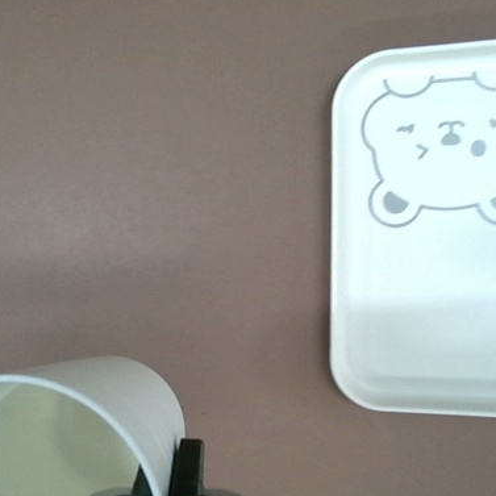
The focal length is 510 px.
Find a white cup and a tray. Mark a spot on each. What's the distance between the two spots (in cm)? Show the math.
White cup: at (50, 436), depth ~ 20.6 cm
Tray: at (478, 274), depth ~ 31.0 cm
Offset in the image plane ~ 24.0 cm
Depth offset = 31.0 - 20.6 = 10.4 cm
Distance = sqrt(offset in the image plane**2 + depth offset**2) = sqrt(24.0**2 + 10.4**2) = 26.2 cm
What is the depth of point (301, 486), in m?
0.36
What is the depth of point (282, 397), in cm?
35.3
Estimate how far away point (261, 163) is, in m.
0.34
